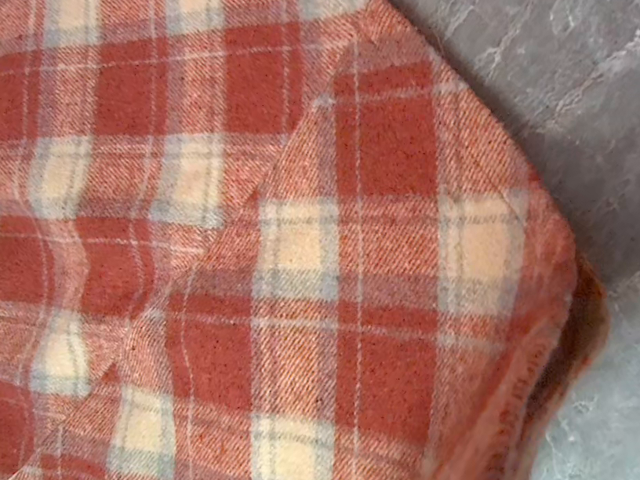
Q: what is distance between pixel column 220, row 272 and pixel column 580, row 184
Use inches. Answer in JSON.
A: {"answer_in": 6.7}
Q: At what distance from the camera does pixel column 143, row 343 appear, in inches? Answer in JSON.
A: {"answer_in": 11.8}
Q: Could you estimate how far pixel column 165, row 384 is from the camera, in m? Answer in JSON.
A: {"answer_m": 0.290}
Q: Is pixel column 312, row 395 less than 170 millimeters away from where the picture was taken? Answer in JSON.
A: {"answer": false}
